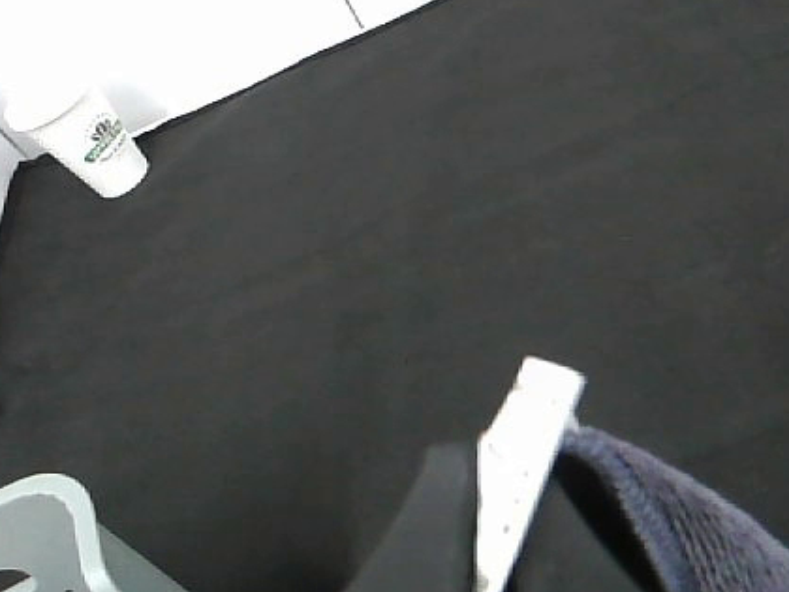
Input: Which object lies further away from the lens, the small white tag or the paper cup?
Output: The paper cup
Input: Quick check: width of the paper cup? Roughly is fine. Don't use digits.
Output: Seven centimetres
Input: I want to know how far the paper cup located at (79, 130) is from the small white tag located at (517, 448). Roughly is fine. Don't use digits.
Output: Eighty-seven centimetres
